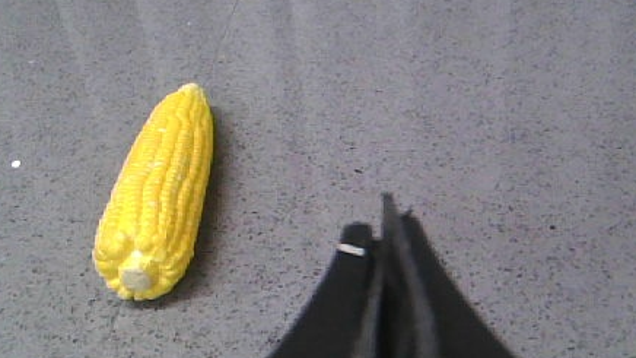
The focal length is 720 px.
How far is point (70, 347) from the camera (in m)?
0.359
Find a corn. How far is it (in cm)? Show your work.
Pixel: (148, 228)
Edge pixels: (117, 182), (202, 200)
Apparent size = √((202 − 117)² + (200 − 182)²) = 87 px
Physical size ≈ 4.7 cm
Distance from the camera = focal length × physical size / apparent size = 720 × 4.7 / 87 = 38.9 cm
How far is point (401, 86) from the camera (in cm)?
55.2
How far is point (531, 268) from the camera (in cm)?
39.1
